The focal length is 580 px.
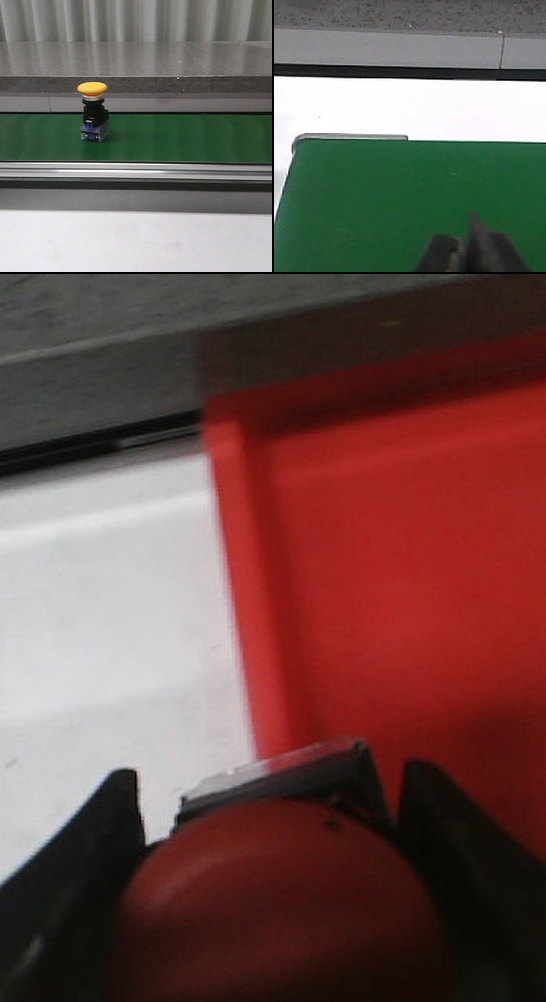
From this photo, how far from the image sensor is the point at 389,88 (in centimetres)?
57.4

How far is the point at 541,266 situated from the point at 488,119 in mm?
226

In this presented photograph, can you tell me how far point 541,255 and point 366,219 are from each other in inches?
4.25

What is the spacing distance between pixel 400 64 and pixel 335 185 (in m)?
0.233

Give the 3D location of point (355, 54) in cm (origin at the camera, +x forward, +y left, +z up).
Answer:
(57.9, 5.3, 8.0)

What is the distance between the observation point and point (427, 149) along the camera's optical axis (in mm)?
405

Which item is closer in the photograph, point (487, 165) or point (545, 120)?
point (487, 165)

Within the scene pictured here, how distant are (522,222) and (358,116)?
0.759 feet

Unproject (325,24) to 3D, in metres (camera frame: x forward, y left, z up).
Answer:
(0.550, 0.077, 0.103)

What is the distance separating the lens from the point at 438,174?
38.7 cm

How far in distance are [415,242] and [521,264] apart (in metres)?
0.249

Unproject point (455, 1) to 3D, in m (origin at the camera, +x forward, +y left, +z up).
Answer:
(0.524, -0.041, 0.121)

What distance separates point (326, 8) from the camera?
0.537 meters

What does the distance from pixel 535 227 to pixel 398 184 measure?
3.65 inches

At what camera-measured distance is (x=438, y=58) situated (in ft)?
1.903

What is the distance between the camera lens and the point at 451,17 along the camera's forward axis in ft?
1.757

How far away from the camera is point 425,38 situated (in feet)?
1.844

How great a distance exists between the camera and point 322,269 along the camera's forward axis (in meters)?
0.333

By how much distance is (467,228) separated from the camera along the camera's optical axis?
1.149 ft
